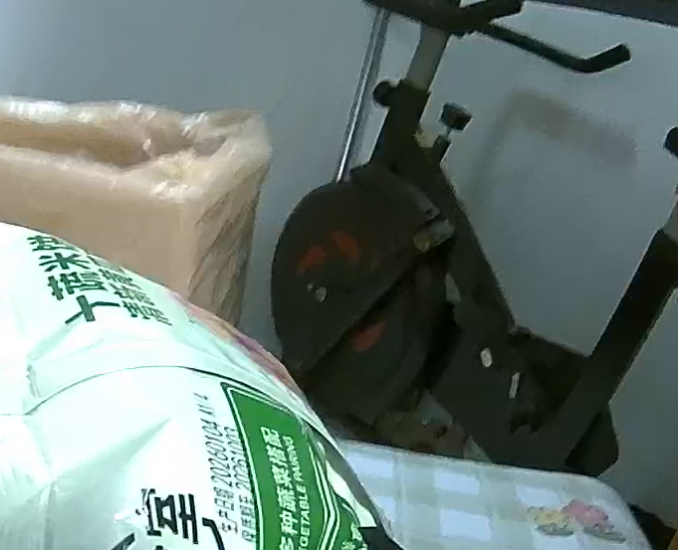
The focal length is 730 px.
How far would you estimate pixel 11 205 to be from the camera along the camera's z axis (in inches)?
8.69

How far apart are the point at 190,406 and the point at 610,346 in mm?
1098

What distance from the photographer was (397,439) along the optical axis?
1551 mm

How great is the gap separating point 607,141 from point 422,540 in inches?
44.04

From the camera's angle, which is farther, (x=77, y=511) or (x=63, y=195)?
(x=63, y=195)

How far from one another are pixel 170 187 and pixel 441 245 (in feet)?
3.753

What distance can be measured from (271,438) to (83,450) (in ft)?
0.106

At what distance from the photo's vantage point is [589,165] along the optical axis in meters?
1.397

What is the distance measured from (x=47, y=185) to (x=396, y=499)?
1.128ft

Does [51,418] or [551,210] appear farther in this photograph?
[551,210]

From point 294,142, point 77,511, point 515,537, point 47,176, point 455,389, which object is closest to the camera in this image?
point 77,511

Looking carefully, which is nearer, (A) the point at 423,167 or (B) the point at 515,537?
(B) the point at 515,537

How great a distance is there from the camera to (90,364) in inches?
4.11

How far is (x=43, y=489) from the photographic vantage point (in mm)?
88

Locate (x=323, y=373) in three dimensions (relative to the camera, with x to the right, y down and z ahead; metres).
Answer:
(-0.032, 0.205, 1.551)

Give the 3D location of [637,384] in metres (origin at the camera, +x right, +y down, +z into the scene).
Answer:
(0.539, 0.178, 1.244)

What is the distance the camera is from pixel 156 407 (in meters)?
0.104

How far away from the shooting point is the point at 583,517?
19.84 inches

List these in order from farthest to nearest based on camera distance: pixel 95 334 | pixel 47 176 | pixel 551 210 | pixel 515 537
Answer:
pixel 551 210 > pixel 515 537 > pixel 47 176 > pixel 95 334

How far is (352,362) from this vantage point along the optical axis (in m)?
1.504

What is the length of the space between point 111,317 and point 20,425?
0.084ft

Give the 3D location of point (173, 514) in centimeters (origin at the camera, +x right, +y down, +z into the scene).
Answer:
(-2.2, 3.2, 9.4)

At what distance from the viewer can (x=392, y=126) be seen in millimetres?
1417
